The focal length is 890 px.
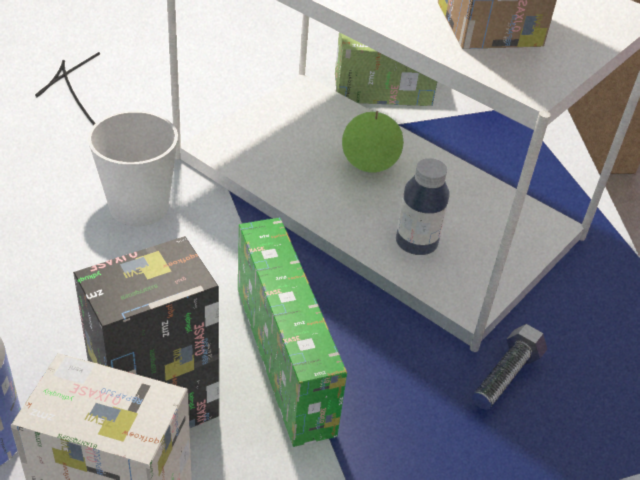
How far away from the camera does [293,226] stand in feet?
3.125

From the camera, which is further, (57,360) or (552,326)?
(552,326)

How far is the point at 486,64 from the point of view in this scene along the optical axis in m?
0.714

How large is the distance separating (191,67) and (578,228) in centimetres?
53.8

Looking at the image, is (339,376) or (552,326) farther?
(552,326)

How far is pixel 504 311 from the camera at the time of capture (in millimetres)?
879

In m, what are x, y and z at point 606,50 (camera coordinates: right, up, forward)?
(0.238, 0.158, 0.744)

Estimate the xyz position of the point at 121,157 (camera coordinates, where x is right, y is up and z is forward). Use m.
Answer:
(-0.213, 0.089, 0.959)

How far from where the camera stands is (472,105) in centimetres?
116.0

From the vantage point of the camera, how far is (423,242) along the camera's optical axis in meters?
0.908

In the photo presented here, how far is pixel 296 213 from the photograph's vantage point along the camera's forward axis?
0.953m

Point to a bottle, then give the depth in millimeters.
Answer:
[423, 208], 877 millimeters

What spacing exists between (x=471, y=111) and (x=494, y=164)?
111 millimetres

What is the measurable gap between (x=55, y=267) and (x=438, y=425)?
1.340 feet

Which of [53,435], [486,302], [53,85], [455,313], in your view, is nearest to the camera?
[53,435]

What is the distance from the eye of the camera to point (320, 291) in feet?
2.943

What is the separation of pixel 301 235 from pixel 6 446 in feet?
1.215

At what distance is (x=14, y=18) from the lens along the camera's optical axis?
123.0 centimetres
